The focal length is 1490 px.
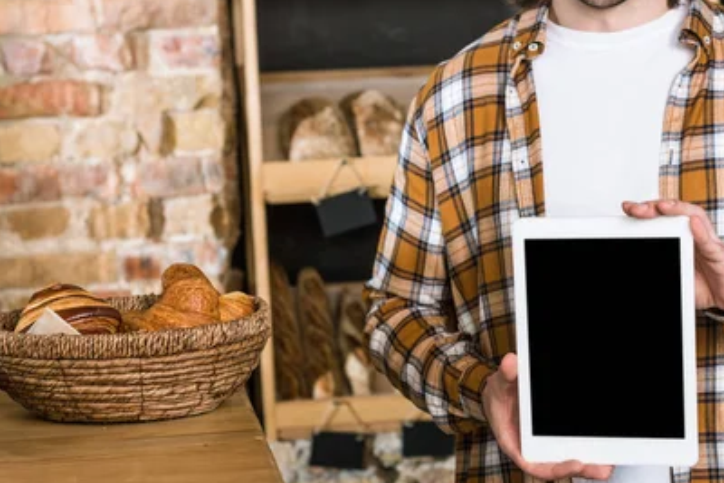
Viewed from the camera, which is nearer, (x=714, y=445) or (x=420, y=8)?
(x=714, y=445)

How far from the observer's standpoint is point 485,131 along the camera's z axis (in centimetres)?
178

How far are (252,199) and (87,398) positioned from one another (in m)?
1.28

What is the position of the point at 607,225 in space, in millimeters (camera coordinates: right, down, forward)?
(235, -16, 1430)

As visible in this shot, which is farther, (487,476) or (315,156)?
(315,156)

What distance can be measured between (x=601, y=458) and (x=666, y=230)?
0.23 metres

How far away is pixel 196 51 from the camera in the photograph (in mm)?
2705

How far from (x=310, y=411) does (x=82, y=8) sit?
842mm

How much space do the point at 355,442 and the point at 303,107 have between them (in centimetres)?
65

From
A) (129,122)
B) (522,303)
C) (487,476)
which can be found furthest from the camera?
(129,122)

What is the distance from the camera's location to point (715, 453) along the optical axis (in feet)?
5.46

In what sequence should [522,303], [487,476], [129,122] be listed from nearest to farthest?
[522,303], [487,476], [129,122]

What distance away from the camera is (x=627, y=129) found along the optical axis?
1.70 m

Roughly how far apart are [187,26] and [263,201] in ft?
1.13

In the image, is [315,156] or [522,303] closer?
[522,303]

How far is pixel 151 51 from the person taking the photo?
269 centimetres

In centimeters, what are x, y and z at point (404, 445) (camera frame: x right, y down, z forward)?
(8, 39, 283)

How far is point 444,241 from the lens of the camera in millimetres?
1814

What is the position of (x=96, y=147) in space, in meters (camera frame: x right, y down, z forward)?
(-0.48, -0.17, 2.69)

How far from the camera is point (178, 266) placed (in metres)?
1.68

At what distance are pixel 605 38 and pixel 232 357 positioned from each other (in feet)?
1.90

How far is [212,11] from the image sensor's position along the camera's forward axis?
2.69 meters

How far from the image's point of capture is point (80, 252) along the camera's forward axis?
271 cm
